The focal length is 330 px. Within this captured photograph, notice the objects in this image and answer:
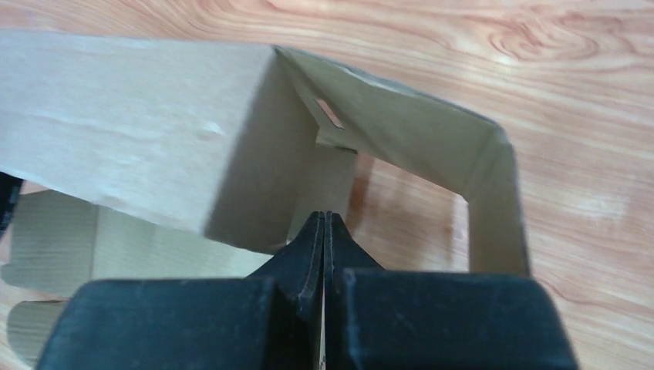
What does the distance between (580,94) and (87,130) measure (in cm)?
19.6

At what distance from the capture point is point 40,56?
0.333 feet

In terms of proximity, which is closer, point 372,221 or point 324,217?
point 324,217

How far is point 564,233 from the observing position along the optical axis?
0.156 metres

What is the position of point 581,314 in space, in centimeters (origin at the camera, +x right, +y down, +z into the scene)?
(12.2, 6.2, 15.5)

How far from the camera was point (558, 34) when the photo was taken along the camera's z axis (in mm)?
154

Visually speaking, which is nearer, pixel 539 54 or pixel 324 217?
pixel 324 217

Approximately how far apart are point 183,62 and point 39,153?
0.049 meters

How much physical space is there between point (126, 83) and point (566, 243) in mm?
190

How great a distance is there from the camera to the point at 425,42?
0.169 meters

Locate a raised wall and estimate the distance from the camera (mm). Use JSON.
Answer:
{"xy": [116, 116], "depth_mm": 87}

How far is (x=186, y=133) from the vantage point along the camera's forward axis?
81 mm

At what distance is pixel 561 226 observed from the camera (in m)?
0.156

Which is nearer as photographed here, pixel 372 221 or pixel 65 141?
pixel 65 141

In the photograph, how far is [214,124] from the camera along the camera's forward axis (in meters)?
0.081

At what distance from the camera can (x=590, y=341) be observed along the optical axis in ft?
0.506

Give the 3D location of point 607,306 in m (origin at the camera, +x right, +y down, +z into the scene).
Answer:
(0.132, 0.057, 0.152)

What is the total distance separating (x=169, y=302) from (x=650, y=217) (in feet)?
0.648
